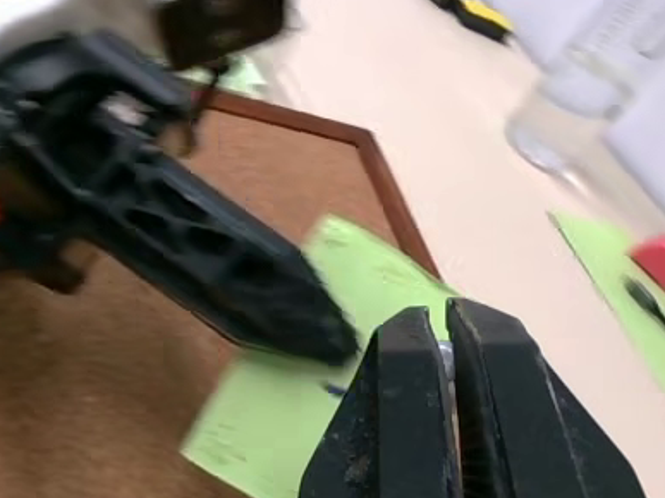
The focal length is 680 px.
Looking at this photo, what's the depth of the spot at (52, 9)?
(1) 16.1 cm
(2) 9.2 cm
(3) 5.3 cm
1
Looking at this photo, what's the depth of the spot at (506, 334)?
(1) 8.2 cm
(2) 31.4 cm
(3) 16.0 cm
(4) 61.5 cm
1
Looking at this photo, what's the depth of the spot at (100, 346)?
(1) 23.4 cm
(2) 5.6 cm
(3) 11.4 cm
1
